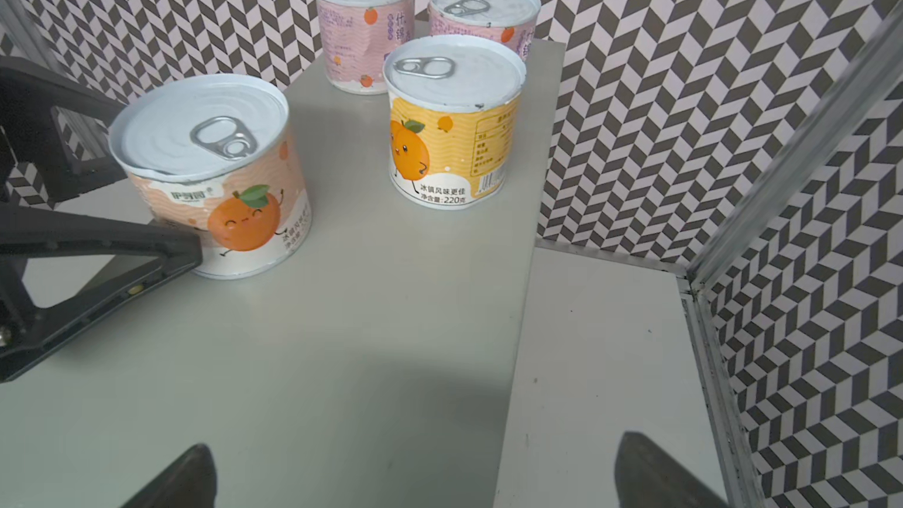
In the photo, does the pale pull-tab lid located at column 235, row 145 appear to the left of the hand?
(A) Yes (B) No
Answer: A
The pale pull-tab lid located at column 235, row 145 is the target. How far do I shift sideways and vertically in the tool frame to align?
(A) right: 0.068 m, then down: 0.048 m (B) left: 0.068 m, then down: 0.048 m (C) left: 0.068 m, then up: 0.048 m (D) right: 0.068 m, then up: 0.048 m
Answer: C
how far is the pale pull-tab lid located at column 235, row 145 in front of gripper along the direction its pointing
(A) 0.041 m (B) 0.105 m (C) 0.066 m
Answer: B
